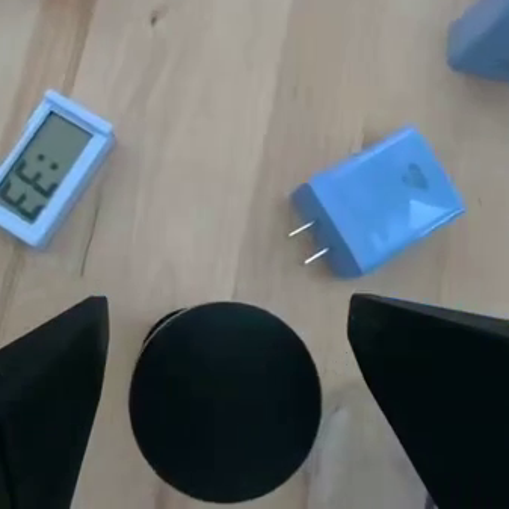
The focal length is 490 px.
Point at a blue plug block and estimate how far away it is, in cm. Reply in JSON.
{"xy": [375, 200], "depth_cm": 20.1}
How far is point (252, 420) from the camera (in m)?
0.109
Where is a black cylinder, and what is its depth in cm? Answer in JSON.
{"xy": [222, 404], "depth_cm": 10.9}
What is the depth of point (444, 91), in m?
0.241
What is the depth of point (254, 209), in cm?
22.6
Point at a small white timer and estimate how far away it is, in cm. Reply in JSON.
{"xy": [43, 168], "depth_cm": 21.1}
